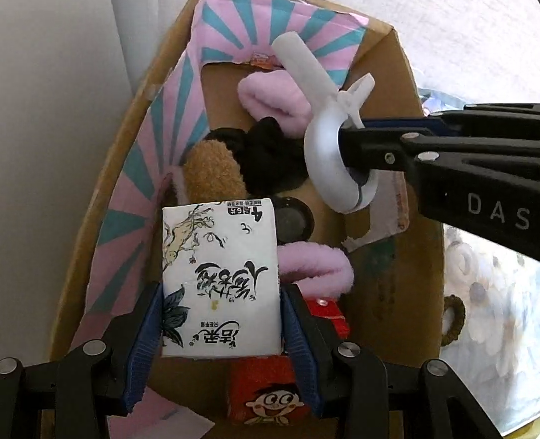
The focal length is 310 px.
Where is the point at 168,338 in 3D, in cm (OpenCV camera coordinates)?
(-3.8, 4.5, 10.6)

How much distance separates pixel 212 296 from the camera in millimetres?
111

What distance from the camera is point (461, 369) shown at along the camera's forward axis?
0.793 feet

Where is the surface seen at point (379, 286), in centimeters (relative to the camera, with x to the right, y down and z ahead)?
(7.4, 4.3, 19.2)

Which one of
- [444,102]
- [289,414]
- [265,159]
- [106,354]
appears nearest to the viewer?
[106,354]

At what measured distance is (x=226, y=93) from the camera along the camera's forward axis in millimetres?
279

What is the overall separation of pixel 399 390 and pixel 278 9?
264 mm

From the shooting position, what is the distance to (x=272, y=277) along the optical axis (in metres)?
0.115

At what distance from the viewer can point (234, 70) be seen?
0.289 meters

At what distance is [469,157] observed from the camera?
9.0 cm

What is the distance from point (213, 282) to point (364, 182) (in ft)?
0.282

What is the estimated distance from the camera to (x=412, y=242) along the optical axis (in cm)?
17.3

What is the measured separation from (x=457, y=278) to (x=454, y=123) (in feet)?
0.699

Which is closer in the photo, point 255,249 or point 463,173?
point 463,173

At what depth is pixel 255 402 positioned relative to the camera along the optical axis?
0.518 feet

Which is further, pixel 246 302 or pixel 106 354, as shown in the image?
pixel 246 302

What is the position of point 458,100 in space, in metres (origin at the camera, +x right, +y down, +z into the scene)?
(0.276, -0.169, 0.358)

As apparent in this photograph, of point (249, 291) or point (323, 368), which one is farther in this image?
point (249, 291)

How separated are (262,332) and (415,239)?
0.113 m

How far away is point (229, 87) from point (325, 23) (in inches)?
4.47

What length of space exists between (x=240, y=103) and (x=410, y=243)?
0.630ft

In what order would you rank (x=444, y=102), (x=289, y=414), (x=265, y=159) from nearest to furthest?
(x=289, y=414)
(x=265, y=159)
(x=444, y=102)

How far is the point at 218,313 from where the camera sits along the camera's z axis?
0.359 feet
